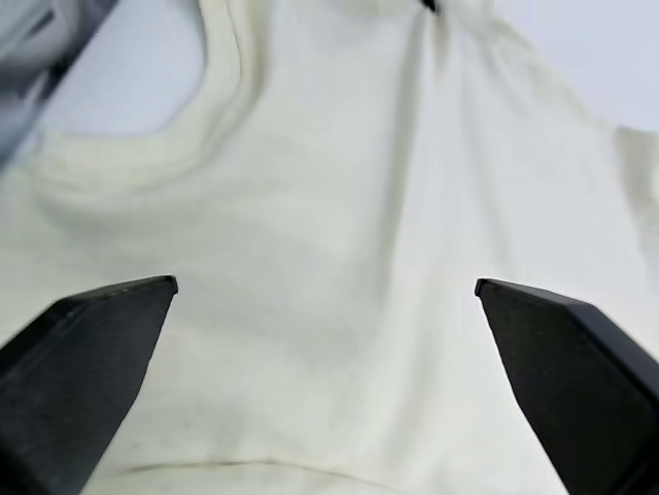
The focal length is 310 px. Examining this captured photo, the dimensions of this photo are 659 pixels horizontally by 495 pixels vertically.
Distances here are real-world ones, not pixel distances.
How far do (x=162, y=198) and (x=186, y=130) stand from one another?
4.1cm

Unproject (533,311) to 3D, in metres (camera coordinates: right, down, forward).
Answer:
(0.048, 0.011, 0.074)

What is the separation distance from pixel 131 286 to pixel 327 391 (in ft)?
0.314

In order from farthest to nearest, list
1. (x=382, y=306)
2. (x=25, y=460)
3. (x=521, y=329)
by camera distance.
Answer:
(x=382, y=306)
(x=521, y=329)
(x=25, y=460)

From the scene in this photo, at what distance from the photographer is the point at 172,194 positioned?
0.471 ft

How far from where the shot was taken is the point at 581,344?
6.0 cm

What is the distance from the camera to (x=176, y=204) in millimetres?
143

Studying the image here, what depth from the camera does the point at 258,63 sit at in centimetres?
18.6

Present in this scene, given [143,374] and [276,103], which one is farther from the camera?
[276,103]

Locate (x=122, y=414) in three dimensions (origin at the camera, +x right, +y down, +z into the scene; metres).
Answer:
(-0.050, 0.036, 0.076)

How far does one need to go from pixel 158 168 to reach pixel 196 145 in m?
0.022

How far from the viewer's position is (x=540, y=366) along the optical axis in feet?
0.236

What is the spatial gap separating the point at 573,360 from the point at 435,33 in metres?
0.295

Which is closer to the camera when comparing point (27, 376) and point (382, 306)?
point (27, 376)

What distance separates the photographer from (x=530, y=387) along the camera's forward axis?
76 mm

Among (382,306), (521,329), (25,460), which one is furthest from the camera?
(382,306)

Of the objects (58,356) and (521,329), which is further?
(521,329)

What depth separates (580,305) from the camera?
0.066 meters

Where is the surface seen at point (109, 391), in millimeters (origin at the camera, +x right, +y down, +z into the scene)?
(-50, 29, 72)

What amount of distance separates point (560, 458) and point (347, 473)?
3.76 inches

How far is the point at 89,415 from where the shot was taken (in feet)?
0.214

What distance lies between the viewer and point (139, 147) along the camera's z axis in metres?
0.144
